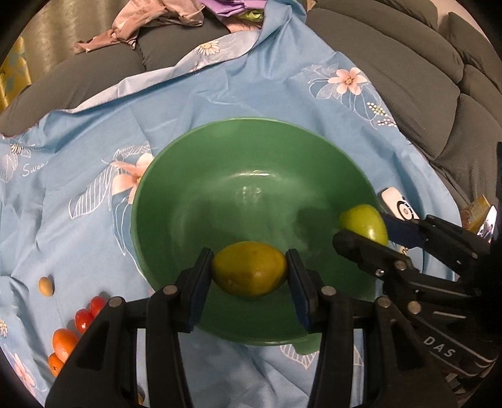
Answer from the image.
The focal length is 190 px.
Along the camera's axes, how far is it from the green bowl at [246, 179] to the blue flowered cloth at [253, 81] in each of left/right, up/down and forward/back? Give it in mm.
11mm right, 299mm up, 207mm forward
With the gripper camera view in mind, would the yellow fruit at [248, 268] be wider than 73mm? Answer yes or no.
no
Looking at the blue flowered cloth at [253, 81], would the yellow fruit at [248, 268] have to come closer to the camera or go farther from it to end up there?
farther
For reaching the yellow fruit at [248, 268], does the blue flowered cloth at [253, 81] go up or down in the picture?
down
